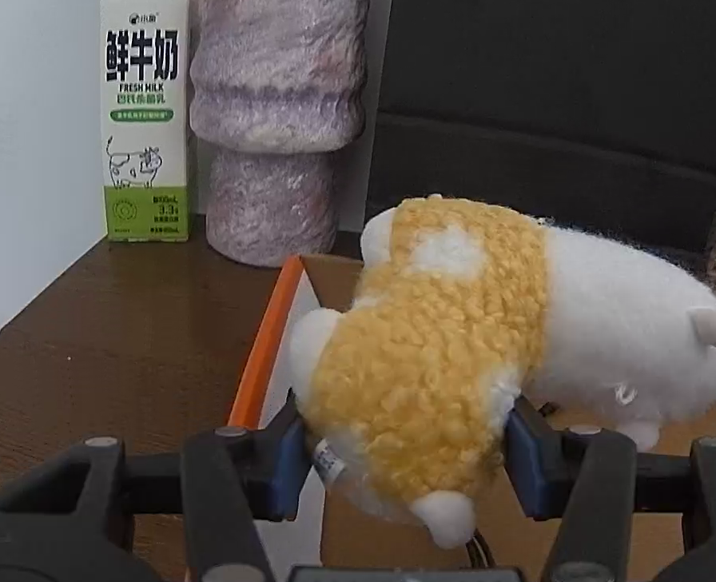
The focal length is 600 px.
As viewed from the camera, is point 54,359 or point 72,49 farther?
point 72,49

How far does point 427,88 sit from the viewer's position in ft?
1.248

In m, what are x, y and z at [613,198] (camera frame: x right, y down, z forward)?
(0.179, -0.064, 0.390)

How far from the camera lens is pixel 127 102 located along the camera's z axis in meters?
0.424

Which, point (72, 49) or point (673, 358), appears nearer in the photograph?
point (673, 358)

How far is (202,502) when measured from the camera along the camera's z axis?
7.9 cm

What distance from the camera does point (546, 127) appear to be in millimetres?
379

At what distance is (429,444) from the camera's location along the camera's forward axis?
12.1 cm

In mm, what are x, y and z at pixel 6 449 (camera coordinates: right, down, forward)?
(-183, 84, 264)

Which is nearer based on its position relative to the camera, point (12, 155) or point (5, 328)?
point (5, 328)

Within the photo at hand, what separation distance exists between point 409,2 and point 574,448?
1.099 ft

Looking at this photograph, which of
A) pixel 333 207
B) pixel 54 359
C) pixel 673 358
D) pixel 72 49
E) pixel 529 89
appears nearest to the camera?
pixel 673 358

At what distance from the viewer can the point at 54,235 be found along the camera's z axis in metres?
0.611

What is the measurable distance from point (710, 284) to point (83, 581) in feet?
1.559

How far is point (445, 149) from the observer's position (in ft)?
1.302

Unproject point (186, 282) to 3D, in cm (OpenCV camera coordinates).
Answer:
(-12.7, -0.5, 42.8)

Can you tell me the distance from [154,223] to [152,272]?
5.4 centimetres

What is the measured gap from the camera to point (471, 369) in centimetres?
12.8

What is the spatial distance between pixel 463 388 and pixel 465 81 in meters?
0.301

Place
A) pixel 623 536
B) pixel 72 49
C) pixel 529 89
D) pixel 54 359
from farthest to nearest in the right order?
1. pixel 72 49
2. pixel 529 89
3. pixel 54 359
4. pixel 623 536

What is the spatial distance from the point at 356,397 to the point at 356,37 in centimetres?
33.6

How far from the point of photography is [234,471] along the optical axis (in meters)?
0.089

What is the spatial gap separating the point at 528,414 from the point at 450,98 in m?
0.302
